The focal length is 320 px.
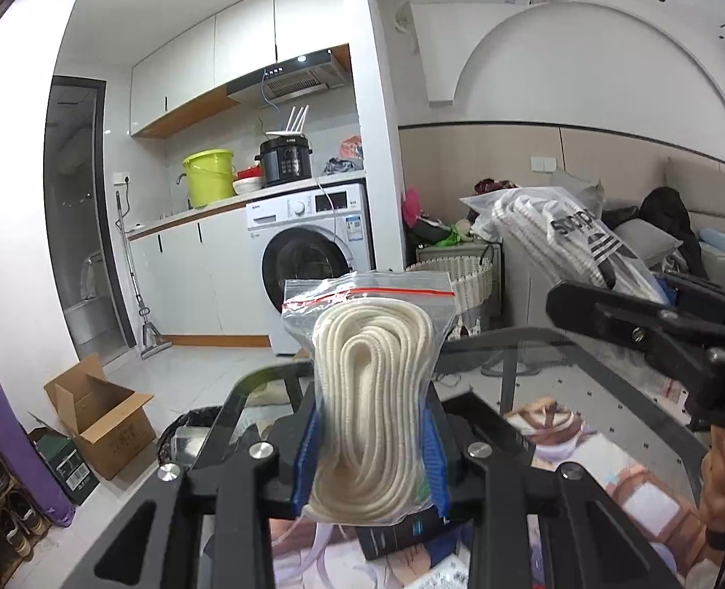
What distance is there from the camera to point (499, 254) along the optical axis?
1465 mm

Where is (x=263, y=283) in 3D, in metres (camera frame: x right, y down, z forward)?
(-0.494, -0.059, 1.527)

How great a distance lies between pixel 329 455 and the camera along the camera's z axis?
100 millimetres

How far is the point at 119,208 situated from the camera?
170.7 cm

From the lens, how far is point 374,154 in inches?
51.65

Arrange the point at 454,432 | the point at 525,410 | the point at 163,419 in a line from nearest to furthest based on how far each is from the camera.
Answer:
the point at 454,432
the point at 525,410
the point at 163,419

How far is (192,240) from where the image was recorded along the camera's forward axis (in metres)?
1.696

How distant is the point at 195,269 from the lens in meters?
1.753

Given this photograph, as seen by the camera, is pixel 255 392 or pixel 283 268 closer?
pixel 255 392

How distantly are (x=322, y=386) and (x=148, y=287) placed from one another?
2.361 metres

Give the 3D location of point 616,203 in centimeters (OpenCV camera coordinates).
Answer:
(133.2, -50.3, 121.1)

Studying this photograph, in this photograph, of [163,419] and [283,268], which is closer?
[163,419]

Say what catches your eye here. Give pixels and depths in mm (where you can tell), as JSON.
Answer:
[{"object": "black box", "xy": [404, 532], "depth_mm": 205}, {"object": "glass table", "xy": [605, 399]}]

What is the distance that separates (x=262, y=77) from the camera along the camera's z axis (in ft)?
4.786

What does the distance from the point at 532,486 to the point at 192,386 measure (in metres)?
1.714

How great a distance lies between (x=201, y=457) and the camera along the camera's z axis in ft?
1.213

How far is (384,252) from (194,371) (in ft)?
4.067

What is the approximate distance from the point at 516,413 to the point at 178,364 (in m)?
1.913
